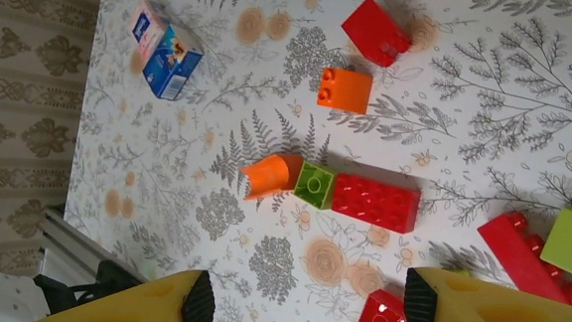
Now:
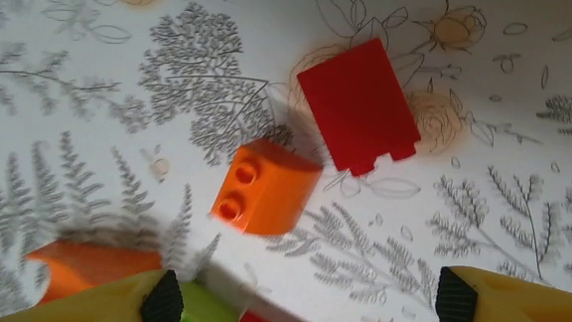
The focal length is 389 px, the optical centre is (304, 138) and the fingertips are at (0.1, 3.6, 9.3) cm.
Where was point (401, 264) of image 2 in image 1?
[424, 114]
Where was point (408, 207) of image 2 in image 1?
[419, 80]
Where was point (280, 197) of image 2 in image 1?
[348, 88]
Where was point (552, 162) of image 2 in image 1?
[486, 27]
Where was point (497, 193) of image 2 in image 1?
[462, 55]
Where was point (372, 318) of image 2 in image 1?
[417, 153]
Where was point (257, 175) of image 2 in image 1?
[333, 76]
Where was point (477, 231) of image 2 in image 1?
[459, 79]
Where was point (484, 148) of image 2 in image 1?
[448, 35]
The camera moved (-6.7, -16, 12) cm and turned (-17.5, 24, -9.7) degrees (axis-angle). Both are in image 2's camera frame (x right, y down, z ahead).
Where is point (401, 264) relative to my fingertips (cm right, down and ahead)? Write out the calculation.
Match in image 1: (424, 114)
Lens distortion: small
With the camera's turn undone = (424, 114) rotated by (17.5, -24, 9.7) degrees = (272, -1)
Shift in y = -1 - 264 = -265 px
Pixels from centre = -1 - 138 = -139 px
Depth = (focal length * move down - pixels from centre * move ahead) / shift = (389 * (-16) - (-139) * 12) / (-265) = (-6224 - (-1668)) / (-265) = -4556 / (-265) = 17.2 cm
Right of the camera = (x - centre x) * depth / focal length = (401 - 304) * 17.2 / 389 = 4.3 cm
Down from the camera = (y - centre y) * depth / focal length = (264 - 138) * 17.2 / 389 = 5.6 cm
Offset = (right, down, depth) - fingertips = (4.3, 5.6, 17.2) - (0.1, 3.6, 9.3) = (4.2, 2.0, 7.9) cm
Between the fingers? no
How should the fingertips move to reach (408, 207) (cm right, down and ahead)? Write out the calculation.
Match in image 1: (419, 80)
Lens distortion: small
With the camera's turn undone = (419, 80) rotated by (17.5, -24, 9.7) degrees = (274, -39)
Shift in y = -39 - 207 = -246 px
Pixels from centre = -39 - 138 = -177 px
Depth = (focal length * move down - pixels from centre * move ahead) / shift = (389 * (-16) - (-177) * 12) / (-246) = (-6224 - (-2124)) / (-246) = -4100 / (-246) = 16.7 cm
Right of the camera = (x - centre x) * depth / focal length = (408 - 304) * 16.7 / 389 = 4.5 cm
Down from the camera = (y - centre y) * depth / focal length = (207 - 138) * 16.7 / 389 = 3.0 cm
Offset = (right, down, depth) - fingertips = (4.5, 3.0, 16.7) - (0.1, 3.6, 9.3) = (4.4, -0.6, 7.4) cm
Between the fingers? no
